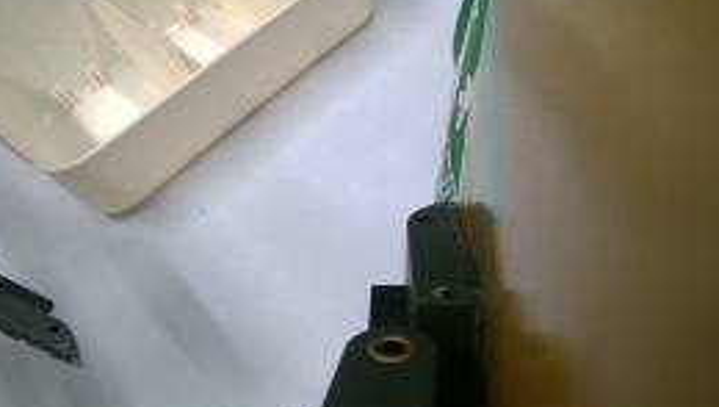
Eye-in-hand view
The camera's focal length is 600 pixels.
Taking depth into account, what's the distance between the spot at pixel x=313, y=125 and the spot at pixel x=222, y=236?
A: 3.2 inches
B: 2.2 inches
A

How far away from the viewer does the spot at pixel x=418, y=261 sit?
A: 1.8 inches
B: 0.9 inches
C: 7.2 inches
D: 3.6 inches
D

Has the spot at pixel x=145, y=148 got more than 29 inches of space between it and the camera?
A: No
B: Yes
A

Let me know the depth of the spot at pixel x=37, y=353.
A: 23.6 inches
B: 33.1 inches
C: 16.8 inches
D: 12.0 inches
D

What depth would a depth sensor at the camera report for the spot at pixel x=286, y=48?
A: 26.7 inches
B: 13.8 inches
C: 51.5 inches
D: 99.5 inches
B

